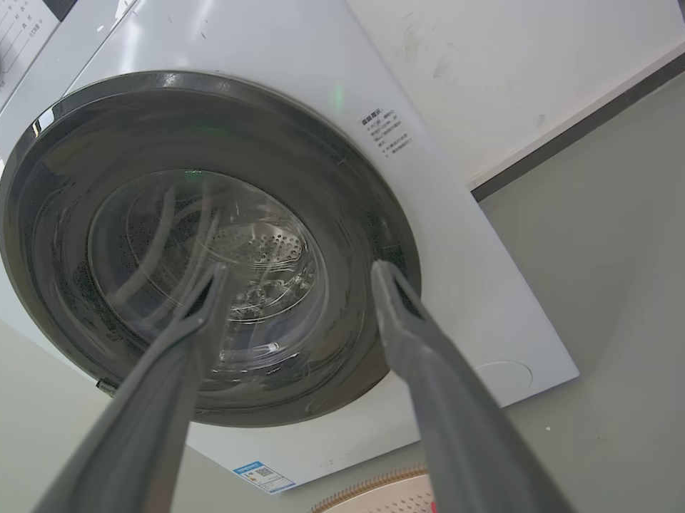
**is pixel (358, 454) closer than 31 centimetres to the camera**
nope

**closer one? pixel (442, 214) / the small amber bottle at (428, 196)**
not found

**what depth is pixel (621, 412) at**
50.3 centimetres

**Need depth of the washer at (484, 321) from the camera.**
47.7 centimetres

